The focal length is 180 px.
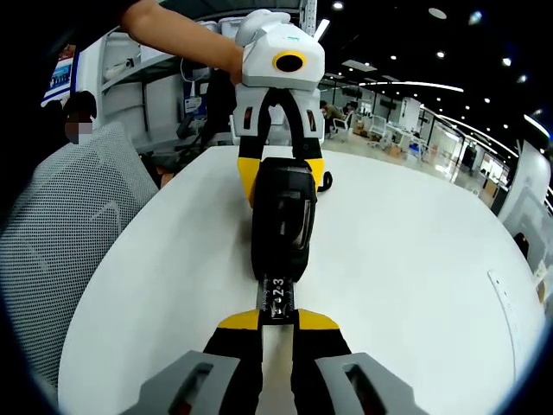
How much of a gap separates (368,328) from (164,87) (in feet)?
8.864

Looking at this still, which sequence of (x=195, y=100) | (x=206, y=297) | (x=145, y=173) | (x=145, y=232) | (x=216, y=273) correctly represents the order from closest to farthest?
1. (x=206, y=297)
2. (x=216, y=273)
3. (x=145, y=232)
4. (x=145, y=173)
5. (x=195, y=100)

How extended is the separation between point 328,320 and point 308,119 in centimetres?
16.7

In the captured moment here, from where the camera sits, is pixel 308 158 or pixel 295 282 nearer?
pixel 295 282

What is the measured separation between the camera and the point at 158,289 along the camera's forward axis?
0.127m

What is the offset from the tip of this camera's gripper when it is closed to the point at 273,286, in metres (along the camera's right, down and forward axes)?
(-0.008, -0.012, 0.007)

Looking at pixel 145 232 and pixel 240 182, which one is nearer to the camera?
pixel 145 232

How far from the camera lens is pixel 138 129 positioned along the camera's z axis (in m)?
1.365

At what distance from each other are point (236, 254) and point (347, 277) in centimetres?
10.7

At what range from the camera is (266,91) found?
0.456 feet

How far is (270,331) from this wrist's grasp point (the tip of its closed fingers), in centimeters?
2.3

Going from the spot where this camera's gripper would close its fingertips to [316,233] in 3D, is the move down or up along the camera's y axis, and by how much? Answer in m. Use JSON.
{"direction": "up", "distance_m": 0.047}

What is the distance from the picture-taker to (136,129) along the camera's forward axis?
132.4 centimetres

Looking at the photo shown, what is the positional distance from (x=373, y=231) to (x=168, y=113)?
2.603m

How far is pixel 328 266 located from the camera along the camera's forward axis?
164 millimetres

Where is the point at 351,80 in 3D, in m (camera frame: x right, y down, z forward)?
(2.085, -4.028, 3.815)

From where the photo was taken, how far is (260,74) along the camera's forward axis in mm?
116

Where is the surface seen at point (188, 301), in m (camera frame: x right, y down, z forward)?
(-0.072, 0.065, 0.124)

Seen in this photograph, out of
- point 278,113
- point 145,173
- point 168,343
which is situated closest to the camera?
point 168,343

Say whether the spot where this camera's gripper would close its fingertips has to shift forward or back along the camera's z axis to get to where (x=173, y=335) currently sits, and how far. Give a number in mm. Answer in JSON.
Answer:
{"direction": "back", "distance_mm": 27}

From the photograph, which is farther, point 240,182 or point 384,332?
point 240,182

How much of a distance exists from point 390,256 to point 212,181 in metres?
0.285

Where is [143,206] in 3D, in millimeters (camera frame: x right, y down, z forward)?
(-219, -24, 238)

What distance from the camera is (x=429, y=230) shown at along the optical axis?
221mm

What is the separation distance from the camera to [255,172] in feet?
0.523

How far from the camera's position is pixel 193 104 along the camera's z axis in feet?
5.403

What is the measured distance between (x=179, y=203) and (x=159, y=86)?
93.71 inches
